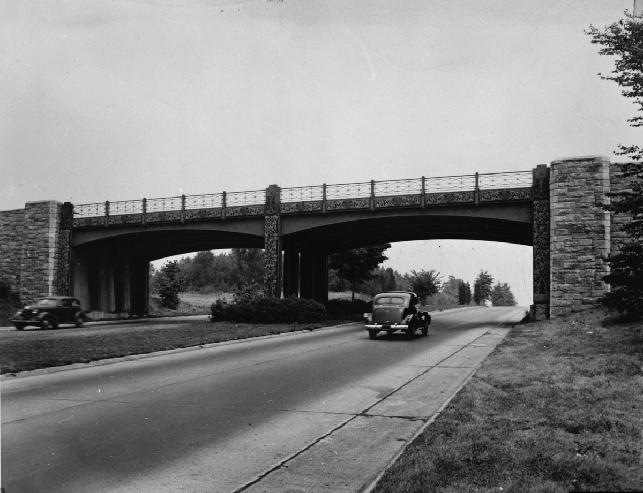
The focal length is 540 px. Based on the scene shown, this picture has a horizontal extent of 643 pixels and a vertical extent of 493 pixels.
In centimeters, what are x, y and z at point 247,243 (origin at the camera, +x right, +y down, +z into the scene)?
(-603, -22, 4381)

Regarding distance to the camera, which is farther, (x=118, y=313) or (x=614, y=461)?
(x=118, y=313)

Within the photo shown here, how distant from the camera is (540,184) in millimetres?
28156

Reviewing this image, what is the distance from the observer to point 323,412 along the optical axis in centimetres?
802

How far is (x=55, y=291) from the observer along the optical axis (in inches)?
1517

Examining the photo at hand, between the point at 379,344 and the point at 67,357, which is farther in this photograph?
the point at 379,344

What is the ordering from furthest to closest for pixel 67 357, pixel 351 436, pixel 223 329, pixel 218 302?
1. pixel 218 302
2. pixel 223 329
3. pixel 67 357
4. pixel 351 436

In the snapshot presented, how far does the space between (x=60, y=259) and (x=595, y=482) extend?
40080mm

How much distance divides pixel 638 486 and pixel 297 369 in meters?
8.83

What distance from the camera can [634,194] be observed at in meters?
15.1

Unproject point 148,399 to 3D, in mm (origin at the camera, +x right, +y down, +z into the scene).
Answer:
(-2835, 2498, 8820)

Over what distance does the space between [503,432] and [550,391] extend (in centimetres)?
282

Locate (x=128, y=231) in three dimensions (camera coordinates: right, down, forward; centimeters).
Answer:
(-1333, -104, 3722)

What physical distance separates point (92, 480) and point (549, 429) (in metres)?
5.03

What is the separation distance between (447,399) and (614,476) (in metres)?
4.27

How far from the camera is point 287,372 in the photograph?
12.0 metres

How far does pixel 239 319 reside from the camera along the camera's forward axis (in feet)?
98.7

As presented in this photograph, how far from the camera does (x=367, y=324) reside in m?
21.3

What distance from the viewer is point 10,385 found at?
33.4ft

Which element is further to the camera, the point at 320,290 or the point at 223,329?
the point at 320,290

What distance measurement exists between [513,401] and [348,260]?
3781 cm

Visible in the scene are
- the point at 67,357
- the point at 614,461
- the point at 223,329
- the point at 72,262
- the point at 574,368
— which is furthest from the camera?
the point at 72,262

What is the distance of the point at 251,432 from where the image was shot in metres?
6.79
